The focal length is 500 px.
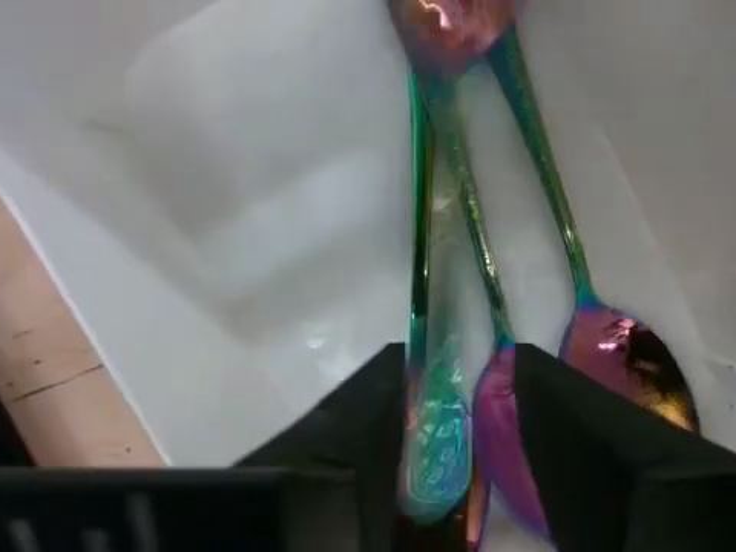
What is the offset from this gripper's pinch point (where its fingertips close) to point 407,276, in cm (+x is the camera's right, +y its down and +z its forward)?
(-1.0, -2.0, 4.2)

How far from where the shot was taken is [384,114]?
0.475 ft

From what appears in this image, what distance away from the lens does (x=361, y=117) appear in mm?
145

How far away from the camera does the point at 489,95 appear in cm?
14.2

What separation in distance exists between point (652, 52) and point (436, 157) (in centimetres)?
7.1

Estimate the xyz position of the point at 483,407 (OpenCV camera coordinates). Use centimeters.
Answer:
(3.3, 3.7, 13.8)

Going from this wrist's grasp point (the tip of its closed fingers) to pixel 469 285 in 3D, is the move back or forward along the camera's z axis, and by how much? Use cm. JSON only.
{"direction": "forward", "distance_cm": 3.7}

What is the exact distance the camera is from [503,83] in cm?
14.0

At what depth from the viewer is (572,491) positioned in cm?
7.2

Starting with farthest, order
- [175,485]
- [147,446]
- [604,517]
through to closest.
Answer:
[147,446]
[604,517]
[175,485]

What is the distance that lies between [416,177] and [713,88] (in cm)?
9.3

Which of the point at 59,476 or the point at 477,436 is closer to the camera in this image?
the point at 59,476

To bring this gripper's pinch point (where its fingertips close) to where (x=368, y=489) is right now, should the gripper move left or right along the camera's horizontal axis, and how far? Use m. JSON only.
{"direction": "left", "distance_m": 0.022}

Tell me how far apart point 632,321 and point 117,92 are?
0.166 metres

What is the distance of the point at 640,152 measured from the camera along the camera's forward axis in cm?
14.1

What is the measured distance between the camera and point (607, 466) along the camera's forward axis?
62 millimetres

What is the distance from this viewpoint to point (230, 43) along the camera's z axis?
144 millimetres

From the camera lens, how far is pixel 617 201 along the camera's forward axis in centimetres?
14.3

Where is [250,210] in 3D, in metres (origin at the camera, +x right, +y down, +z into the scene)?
(-0.033, -0.019, 0.145)

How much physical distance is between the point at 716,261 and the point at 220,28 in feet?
0.532

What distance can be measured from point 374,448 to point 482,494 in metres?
0.087

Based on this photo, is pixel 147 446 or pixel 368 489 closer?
pixel 368 489

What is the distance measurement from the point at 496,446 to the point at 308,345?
6.1 cm

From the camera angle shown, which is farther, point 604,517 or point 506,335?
point 506,335

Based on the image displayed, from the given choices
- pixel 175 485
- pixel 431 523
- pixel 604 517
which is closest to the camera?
pixel 175 485

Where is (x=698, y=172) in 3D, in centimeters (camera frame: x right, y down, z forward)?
(10.0, -3.1, 14.0)

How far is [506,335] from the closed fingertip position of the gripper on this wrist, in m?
0.041
